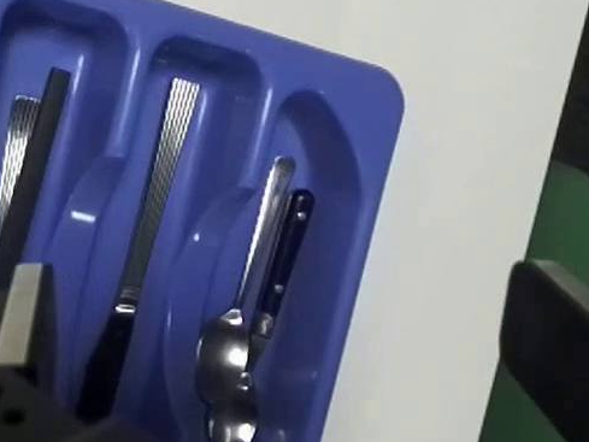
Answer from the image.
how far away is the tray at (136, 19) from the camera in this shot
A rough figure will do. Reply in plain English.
Maybe 349 mm.

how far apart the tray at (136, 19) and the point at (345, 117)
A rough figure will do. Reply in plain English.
I'd say 114 mm.

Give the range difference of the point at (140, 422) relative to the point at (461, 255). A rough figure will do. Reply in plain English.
Approximately -96 mm.

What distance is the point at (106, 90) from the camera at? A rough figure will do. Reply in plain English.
Somewhere near 362 mm.

